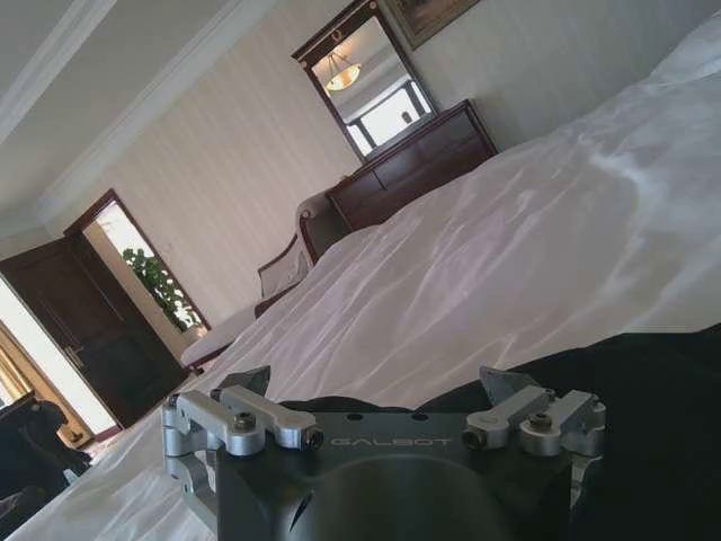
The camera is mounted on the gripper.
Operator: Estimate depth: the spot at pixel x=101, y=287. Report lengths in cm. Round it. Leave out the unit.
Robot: 458
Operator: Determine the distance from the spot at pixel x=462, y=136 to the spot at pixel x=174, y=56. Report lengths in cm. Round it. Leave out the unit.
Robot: 238
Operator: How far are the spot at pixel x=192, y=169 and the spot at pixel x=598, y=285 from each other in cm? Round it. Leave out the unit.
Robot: 408
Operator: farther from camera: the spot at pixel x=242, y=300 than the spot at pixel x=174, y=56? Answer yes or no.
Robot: Yes.
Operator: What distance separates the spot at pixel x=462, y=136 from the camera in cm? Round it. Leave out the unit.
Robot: 278
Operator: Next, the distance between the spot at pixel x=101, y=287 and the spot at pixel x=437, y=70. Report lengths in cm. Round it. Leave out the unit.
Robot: 387
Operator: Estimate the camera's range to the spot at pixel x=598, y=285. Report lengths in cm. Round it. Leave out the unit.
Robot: 35
